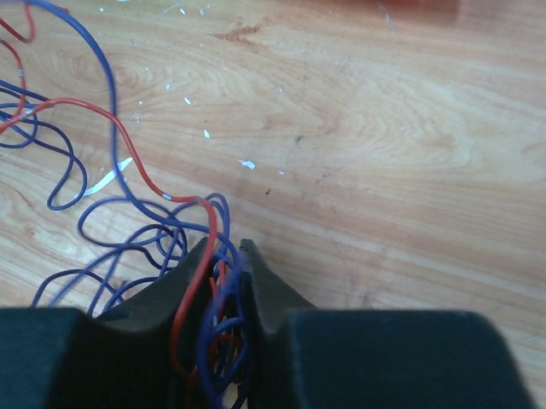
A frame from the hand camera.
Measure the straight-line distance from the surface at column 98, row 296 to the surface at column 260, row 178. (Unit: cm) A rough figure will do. about 9 cm
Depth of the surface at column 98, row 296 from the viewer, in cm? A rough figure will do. about 16 cm
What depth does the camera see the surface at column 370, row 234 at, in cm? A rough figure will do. about 16 cm
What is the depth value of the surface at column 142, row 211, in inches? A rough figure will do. about 7 in
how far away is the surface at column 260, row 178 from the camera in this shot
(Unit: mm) about 167 mm
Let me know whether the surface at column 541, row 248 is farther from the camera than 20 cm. no
